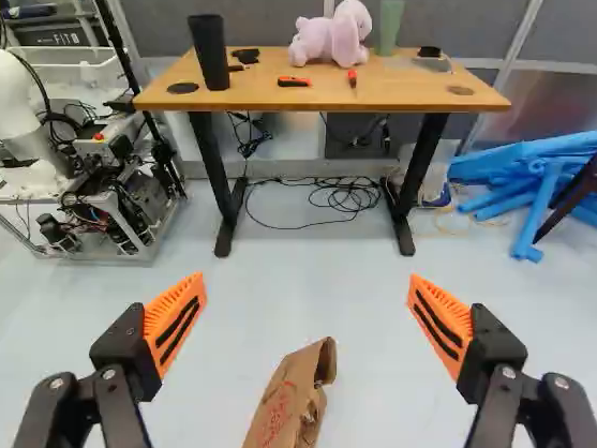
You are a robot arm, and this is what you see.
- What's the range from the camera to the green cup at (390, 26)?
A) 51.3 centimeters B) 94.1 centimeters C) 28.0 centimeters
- B) 94.1 centimeters
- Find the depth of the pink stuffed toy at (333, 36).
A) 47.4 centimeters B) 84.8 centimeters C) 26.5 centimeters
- B) 84.8 centimeters
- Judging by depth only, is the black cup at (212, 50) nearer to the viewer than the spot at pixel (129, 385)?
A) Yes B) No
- B) No
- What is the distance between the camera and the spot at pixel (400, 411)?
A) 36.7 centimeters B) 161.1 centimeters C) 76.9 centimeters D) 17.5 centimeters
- C) 76.9 centimeters
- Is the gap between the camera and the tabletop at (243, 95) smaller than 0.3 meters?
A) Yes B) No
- B) No
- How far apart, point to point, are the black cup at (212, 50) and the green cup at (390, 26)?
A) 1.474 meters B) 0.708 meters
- B) 0.708 meters
